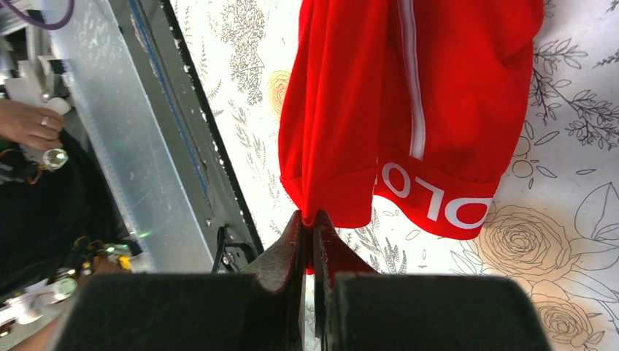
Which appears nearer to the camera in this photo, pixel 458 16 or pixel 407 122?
pixel 458 16

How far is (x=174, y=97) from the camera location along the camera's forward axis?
35.5 cm

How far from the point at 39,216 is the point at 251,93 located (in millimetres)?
790

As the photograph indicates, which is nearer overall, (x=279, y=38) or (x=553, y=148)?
(x=553, y=148)

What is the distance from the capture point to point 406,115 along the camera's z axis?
0.149 meters

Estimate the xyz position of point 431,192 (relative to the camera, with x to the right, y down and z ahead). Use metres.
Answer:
(0.057, 0.006, 0.151)

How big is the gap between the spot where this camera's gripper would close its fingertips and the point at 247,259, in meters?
0.218

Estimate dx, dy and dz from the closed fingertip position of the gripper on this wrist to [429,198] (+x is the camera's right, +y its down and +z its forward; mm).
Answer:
(58, -9, 3)

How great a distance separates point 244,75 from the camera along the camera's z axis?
25.7 cm

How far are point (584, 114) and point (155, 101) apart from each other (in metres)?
0.407

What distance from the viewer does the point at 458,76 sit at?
5.04 inches

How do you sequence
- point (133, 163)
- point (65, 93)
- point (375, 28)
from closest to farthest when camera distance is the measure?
point (375, 28), point (133, 163), point (65, 93)

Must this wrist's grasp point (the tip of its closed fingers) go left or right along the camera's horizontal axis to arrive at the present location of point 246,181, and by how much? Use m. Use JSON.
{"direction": "left", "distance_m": 0.064}

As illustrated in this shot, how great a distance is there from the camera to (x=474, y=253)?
0.170 metres

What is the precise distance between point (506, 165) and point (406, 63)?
0.061 m

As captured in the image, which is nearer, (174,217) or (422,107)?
(422,107)

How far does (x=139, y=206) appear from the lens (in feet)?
1.978

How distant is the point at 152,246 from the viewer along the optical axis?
63.6 centimetres

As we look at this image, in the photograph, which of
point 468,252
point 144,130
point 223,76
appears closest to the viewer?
point 468,252

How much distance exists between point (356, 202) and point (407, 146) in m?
0.038

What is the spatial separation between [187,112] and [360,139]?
0.884 feet

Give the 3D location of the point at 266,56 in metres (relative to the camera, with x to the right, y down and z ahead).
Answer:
(-0.034, -0.090, 0.233)

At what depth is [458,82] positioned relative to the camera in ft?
0.422

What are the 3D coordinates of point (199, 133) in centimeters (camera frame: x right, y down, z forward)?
(-12.2, -4.9, 34.2)

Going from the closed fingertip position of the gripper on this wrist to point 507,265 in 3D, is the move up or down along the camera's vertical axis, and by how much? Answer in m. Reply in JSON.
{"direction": "down", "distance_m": 0.025}

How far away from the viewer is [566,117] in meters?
0.124

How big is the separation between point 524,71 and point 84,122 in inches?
32.40
